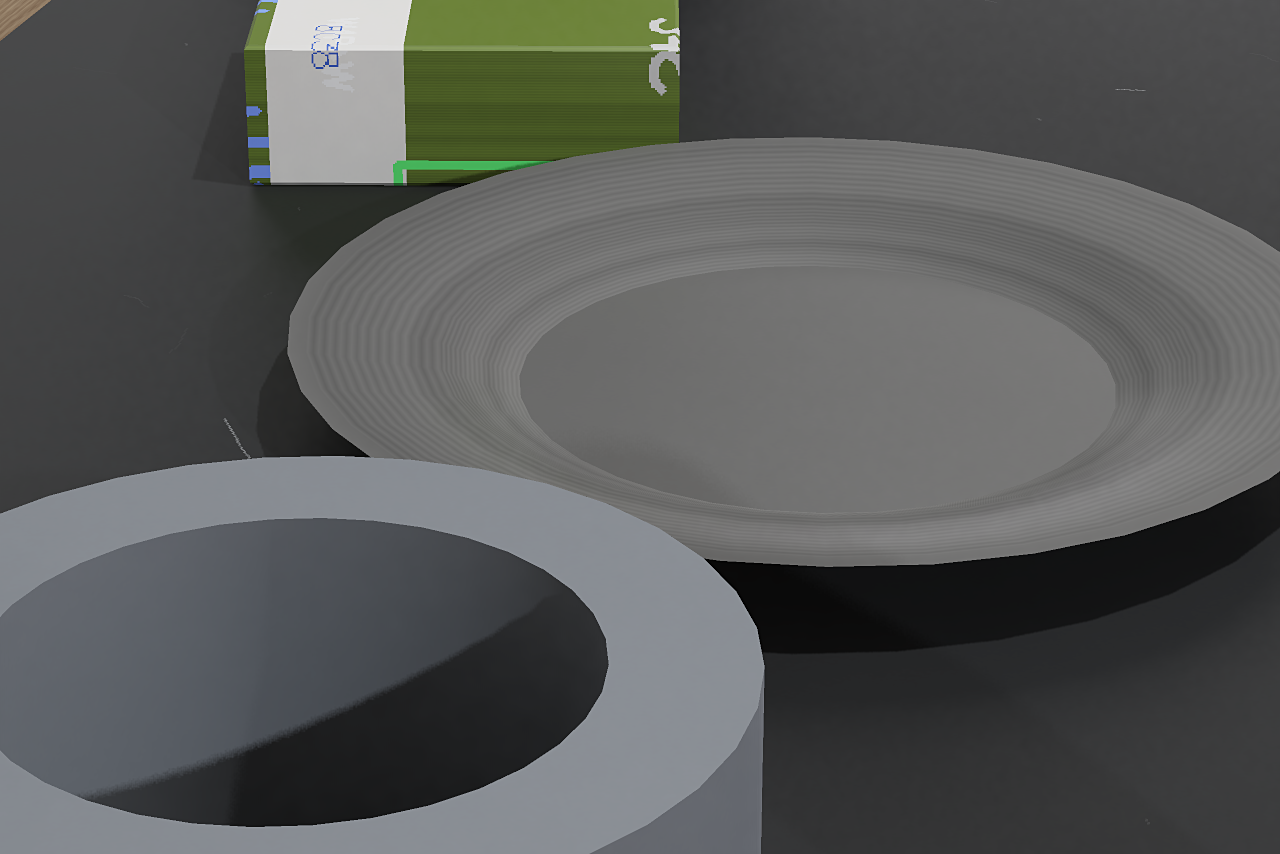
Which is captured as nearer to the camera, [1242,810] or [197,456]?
[1242,810]

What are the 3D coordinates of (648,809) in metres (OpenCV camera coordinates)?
(0.001, 0.042, 0.404)

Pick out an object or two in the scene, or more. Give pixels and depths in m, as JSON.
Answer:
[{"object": "box", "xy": [453, 87], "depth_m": 0.698}]

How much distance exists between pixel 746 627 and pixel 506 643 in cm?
3.9

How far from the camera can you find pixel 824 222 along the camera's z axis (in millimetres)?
668

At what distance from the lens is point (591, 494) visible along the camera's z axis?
0.559 meters

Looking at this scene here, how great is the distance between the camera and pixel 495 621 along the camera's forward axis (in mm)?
466

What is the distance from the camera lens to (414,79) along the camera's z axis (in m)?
0.697

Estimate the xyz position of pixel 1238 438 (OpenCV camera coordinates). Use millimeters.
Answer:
(94, 2, 575)

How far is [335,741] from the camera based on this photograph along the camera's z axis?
483mm

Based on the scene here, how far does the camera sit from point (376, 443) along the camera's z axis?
568 mm

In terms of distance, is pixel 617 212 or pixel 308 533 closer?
pixel 308 533

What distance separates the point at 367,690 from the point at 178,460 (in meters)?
0.126

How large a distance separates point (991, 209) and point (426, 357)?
119mm

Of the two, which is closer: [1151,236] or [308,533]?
[308,533]

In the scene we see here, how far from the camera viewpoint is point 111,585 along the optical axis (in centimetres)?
46.2

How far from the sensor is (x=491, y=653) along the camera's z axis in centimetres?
46.9

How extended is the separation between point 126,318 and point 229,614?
184mm
